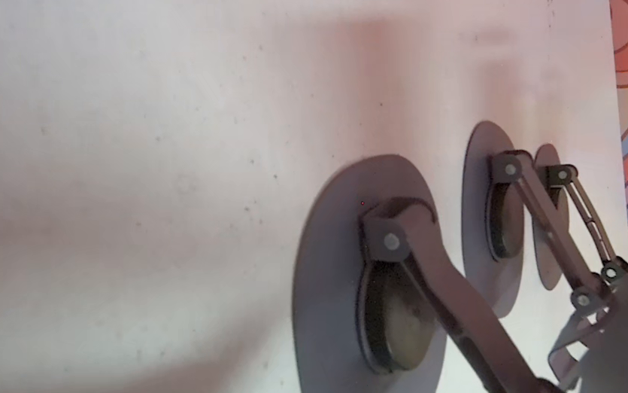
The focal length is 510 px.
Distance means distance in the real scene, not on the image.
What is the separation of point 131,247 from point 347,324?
66 mm

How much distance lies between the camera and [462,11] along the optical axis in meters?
0.205

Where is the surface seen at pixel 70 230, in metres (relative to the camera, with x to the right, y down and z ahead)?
(-0.036, 0.005, 0.078)

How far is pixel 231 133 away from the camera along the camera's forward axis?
0.338ft

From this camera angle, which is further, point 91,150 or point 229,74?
point 229,74

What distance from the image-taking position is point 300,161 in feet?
0.394

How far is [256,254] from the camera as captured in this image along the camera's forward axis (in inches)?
4.25

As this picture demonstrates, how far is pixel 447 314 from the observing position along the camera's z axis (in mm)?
131

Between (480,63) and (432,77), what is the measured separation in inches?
2.06

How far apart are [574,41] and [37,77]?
422 mm

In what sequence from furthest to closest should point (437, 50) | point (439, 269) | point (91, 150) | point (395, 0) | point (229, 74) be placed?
point (437, 50), point (395, 0), point (439, 269), point (229, 74), point (91, 150)

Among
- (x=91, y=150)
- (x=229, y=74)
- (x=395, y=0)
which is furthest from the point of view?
(x=395, y=0)

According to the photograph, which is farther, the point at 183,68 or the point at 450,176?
the point at 450,176

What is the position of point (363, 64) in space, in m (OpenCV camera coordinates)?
(0.015, -0.036, 0.143)

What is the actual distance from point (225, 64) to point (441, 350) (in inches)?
4.93

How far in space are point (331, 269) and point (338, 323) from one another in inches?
0.52

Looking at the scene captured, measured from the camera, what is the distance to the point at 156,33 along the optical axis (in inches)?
3.51

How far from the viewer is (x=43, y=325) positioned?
0.246 feet

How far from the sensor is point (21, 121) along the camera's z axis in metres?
0.073

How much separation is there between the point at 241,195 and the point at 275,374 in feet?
0.124

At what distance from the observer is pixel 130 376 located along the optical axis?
0.281 feet

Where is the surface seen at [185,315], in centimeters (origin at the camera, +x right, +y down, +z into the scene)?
(-2.3, 2.0, 9.4)

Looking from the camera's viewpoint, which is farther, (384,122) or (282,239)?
(384,122)
